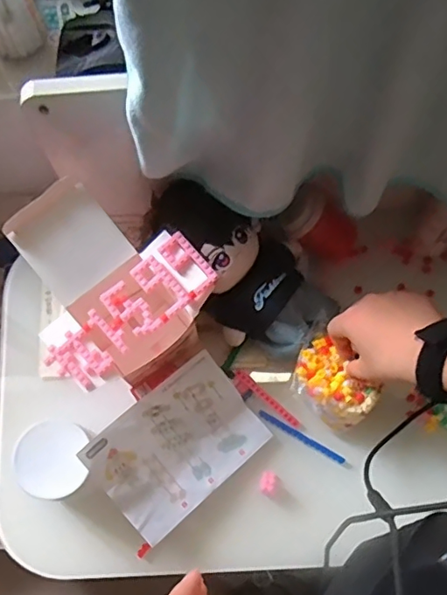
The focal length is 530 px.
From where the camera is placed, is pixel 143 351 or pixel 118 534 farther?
pixel 143 351

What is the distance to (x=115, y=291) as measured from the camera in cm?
51.7

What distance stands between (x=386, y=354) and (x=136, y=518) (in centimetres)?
28.1

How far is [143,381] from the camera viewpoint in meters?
0.542

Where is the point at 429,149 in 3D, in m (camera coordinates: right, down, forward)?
(0.173, -0.121, 0.469)

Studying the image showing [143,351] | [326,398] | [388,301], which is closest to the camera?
[388,301]

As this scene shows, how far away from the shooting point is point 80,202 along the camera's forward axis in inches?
20.94

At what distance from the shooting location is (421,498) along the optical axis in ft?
1.817

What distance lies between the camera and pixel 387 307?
44.4 centimetres

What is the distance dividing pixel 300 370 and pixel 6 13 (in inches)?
16.27

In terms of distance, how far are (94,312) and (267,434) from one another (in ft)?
0.722

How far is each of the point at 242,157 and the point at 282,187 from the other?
0.045 meters

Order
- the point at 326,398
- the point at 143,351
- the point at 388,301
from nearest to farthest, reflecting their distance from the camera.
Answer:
the point at 388,301, the point at 326,398, the point at 143,351

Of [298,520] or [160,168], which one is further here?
[298,520]

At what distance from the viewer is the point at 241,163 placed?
1.589 ft

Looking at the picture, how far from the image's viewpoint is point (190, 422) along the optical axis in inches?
21.10

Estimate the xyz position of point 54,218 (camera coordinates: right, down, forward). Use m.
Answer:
(-0.164, -0.074, 0.528)

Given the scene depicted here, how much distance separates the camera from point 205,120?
449 millimetres

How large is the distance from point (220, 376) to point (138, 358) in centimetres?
10.9

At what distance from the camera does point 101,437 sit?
0.498m

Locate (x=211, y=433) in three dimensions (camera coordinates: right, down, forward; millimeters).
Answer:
(-13, 144, 543)

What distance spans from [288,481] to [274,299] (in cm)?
19.6

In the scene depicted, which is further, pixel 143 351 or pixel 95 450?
pixel 143 351
